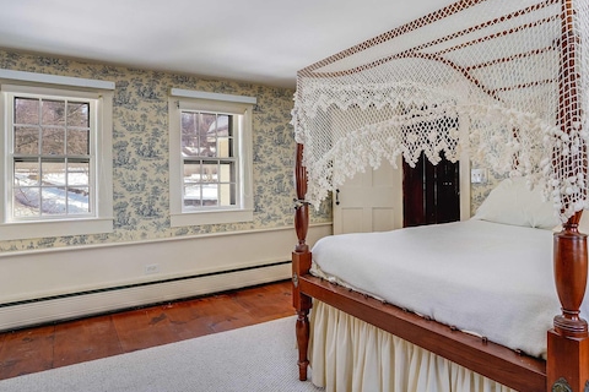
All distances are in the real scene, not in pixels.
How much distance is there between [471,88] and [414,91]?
23 centimetres

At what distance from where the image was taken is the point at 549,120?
1058mm

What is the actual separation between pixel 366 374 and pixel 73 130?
3.21 meters

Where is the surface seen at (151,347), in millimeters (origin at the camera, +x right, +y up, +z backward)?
(-1012, -1070, -2943)

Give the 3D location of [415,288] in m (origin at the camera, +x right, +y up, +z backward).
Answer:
(0.49, -0.37, -1.60)

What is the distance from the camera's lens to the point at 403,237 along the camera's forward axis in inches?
87.7

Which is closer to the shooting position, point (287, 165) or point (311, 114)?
point (311, 114)

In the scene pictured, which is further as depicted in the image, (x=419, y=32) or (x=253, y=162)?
(x=253, y=162)

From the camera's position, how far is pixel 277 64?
11.7 ft

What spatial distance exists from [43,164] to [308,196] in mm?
2588

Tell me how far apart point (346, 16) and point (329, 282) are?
165cm

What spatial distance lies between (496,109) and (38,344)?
3.39 meters

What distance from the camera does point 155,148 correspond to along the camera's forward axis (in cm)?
390

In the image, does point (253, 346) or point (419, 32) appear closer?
point (419, 32)

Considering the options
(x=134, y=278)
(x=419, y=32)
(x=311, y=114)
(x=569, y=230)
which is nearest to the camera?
(x=569, y=230)

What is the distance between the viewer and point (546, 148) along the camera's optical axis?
105 cm

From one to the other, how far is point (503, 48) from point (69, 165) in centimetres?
354

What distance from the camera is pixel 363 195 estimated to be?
14.7ft

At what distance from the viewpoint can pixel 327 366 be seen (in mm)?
2181

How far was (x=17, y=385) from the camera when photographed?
2466 millimetres

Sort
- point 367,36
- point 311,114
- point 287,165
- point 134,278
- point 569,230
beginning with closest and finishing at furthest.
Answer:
point 569,230 < point 311,114 < point 367,36 < point 134,278 < point 287,165

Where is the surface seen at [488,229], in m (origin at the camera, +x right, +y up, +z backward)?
(1.25, -0.21, -2.50)

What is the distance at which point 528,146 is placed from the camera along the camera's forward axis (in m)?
1.11
